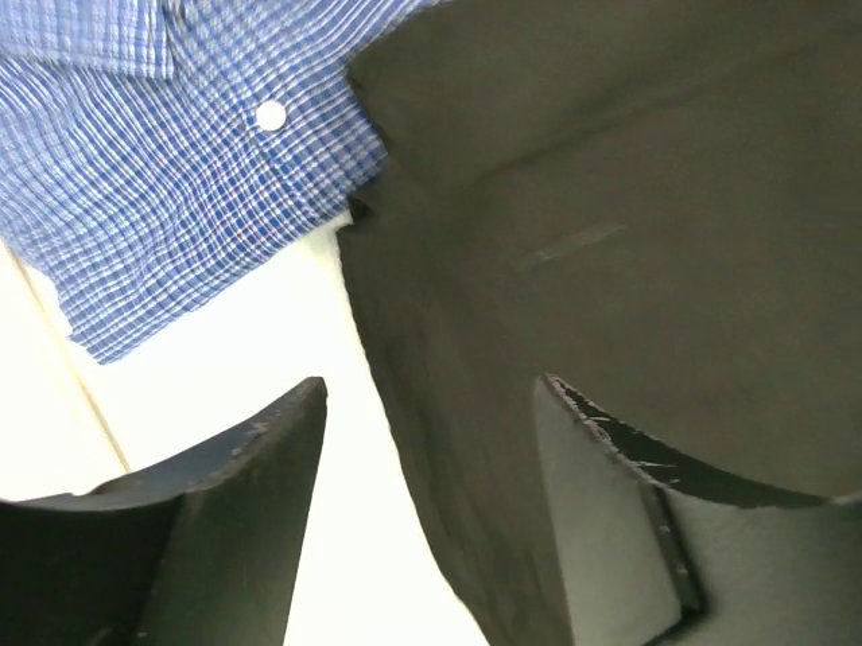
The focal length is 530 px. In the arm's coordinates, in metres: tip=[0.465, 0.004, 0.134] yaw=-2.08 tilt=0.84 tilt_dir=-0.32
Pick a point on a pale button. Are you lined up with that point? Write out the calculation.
Pale button: pixel (271, 115)
Where the gripper would land if it went straight down: (477, 343)
Gap right in the picture ≈ -0.091 m
Gap up in the picture ≈ 0.105 m
Picture right, in the arm's axes = (cos(yaw), sin(yaw)) = (cos(-2.08), sin(-2.08)) = (-0.487, -0.873)
Picture up, in the arm's axes = (-sin(yaw), cos(yaw)) = (0.873, -0.487)
Move = gap right × picture right + gap up × picture up = -0.091 × (-0.487, -0.873) + 0.105 × (0.873, -0.487) = (0.136, 0.028) m
Target = tip + move = (0.465, 0.004) + (0.136, 0.028) = (0.601, 0.032) m
Length of the move = √(0.136² + 0.028²) = 0.139 m
Lined up (within 0.02 m)? 0.139 ≥ 0.02, so no
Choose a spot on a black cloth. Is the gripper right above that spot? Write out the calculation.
Black cloth: pixel (612, 205)
Where the gripper would land if it went straight down: (477, 343)
Gap right in the picture ≈ 0.060 m
Gap up in the picture ≈ 0.062 m
Picture right, in the arm's axes = (cos(yaw), sin(yaw)) = (cos(-2.08), sin(-2.08)) = (-0.487, -0.873)
Picture up, in the arm's axes = (-sin(yaw), cos(yaw)) = (0.873, -0.487)
Move = gap right × picture right + gap up × picture up = 0.060 × (-0.487, -0.873) + 0.062 × (0.873, -0.487) = (0.025, -0.083) m
Target = tip + move = (0.465, 0.004) + (0.025, -0.083) = (0.490, -0.079) m
Length of the move = √(0.025² + (-0.083)²) = 0.087 m
Lined up (within 0.02 m)? 0.087 ≥ 0.02, so no
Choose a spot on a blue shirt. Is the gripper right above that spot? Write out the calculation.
Blue shirt: pixel (148, 191)
Where the gripper would land if it went straight down: (477, 343)
Gap right in the picture ≈ -0.157 m
Gap up in the picture ≈ 0.074 m
Picture right, in the arm's axes = (cos(yaw), sin(yaw)) = (cos(-2.08), sin(-2.08)) = (-0.487, -0.873)
Picture up, in the arm's axes = (-sin(yaw), cos(yaw)) = (0.873, -0.487)
Move = gap right × picture right + gap up × picture up = -0.157 × (-0.487, -0.873) + 0.074 × (0.873, -0.487) = (0.141, 0.101) m
Target = tip + move = (0.465, 0.004) + (0.141, 0.101) = (0.606, 0.105) m
Length of the move = √(0.141² + 0.101²) = 0.173 m
Lined up (within 0.02 m)? 0.173 ≥ 0.02, so no
